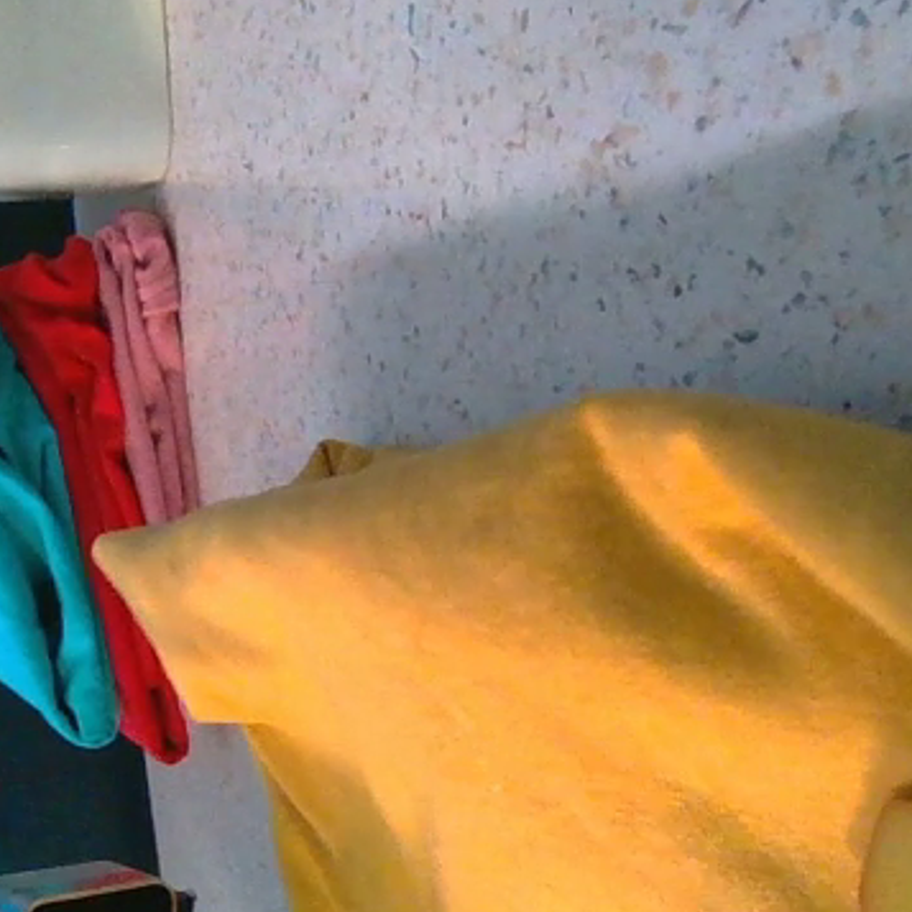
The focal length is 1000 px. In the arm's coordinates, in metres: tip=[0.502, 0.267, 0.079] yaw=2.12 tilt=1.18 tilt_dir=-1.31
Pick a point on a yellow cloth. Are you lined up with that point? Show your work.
Yellow cloth: at (632, 706)
Going straight down, the gripper lands at: (704, 774)
Error right in the picture ≈ -0.007 m
Error up in the picture ≈ 0.006 m
Picture right, in the arm's axes = (cos(yaw), sin(yaw)) = (cos(2.12), sin(2.12)) = (-0.522, 0.853)
Picture up, in the arm's axes = (-sin(yaw), cos(yaw)) = (-0.853, -0.522)
Move = error right × picture right + error up × picture up = -0.007 × (-0.522, 0.853) + 0.006 × (-0.853, -0.522) = (-0.001, -0.009) m
New position = tip + move = (0.502, 0.267) + (-0.001, -0.009) = (0.501, 0.258) m
Distance to move = √((-0.001)² + (-0.009)²) = 0.009 m
Lined up (within 0.02 m)? 0.009 < 0.02, so yes
